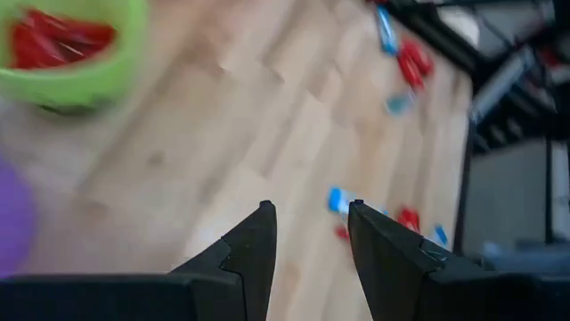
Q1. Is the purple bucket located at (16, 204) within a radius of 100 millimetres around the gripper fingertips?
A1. no

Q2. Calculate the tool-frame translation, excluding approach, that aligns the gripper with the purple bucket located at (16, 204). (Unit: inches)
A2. left 8.6 inches, then down 2.0 inches

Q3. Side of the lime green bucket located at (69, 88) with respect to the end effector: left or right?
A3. left

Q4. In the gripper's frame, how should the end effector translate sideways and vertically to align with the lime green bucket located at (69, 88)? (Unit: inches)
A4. left 7.2 inches, then up 1.3 inches

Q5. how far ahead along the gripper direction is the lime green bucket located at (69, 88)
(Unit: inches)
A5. 5.3 inches

